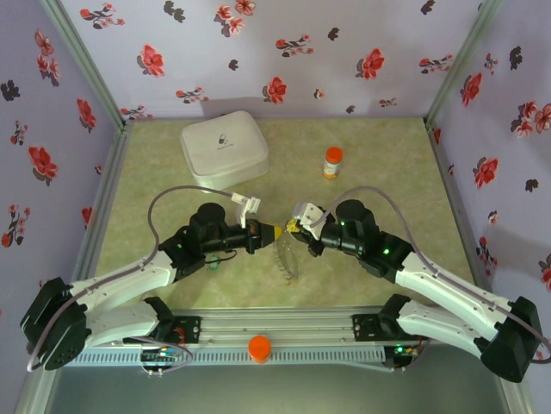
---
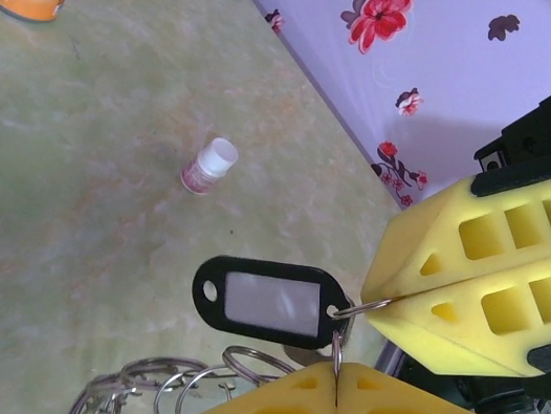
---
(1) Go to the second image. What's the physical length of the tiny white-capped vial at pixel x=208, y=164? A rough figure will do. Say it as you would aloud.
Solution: six centimetres
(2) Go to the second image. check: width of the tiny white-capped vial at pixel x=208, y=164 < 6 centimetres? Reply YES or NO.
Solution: YES
